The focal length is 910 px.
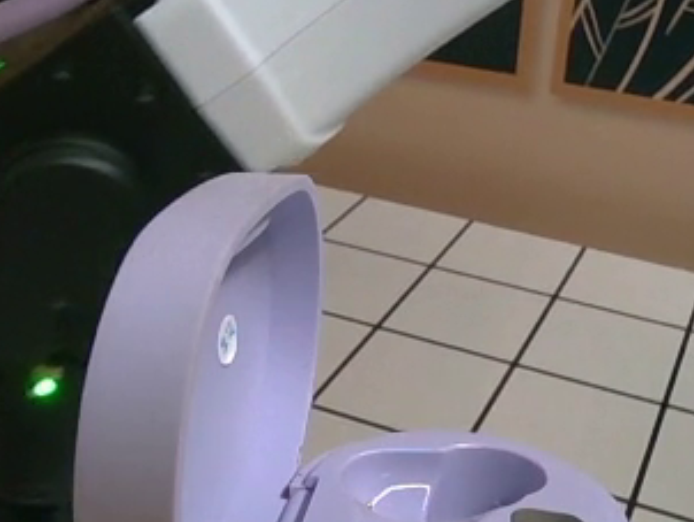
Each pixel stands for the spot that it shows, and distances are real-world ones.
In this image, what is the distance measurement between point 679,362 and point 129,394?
1.918 ft

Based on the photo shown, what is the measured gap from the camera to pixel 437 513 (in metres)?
0.114

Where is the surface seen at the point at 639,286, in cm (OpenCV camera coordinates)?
(22.7, 1.9, 68.9)

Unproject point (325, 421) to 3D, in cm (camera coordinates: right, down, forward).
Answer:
(-1.3, 9.6, 53.7)

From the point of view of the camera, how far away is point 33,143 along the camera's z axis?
0.698 feet

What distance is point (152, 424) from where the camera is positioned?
0.066 meters

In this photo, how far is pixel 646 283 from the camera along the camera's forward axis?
69.3 cm

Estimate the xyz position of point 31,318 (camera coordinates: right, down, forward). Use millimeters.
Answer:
(-76, 14, 225)

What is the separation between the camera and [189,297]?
0.068 metres

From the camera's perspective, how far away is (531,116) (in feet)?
2.600

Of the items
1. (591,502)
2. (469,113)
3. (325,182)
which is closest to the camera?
(591,502)

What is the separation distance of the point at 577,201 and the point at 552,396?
0.287 meters

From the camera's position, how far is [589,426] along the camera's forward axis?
0.534m

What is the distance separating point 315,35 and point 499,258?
522 millimetres

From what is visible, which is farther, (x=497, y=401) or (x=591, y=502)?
(x=497, y=401)

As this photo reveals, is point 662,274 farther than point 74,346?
Yes

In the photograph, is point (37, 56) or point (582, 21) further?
point (582, 21)

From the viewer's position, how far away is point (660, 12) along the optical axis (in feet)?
2.337

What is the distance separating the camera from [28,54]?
21.2 centimetres

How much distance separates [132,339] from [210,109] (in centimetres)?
15.8

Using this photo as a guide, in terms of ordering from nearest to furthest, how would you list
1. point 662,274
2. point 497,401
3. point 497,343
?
point 497,401
point 497,343
point 662,274

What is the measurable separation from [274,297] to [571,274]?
24.28 inches

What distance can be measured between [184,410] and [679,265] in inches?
30.69
